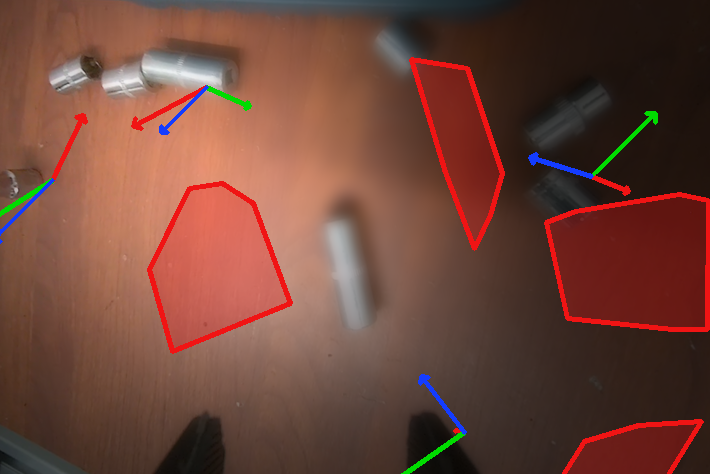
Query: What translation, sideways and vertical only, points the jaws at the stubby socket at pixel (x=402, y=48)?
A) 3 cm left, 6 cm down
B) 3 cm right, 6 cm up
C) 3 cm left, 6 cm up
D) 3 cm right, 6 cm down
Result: B)
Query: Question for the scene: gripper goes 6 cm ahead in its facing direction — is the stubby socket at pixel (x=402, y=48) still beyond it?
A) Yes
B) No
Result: A)
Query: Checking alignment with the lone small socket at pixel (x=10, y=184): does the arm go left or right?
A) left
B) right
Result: A)
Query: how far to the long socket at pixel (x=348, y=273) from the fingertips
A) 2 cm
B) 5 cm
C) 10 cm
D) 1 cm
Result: C)
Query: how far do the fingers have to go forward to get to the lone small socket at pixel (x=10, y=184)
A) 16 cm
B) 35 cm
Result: A)
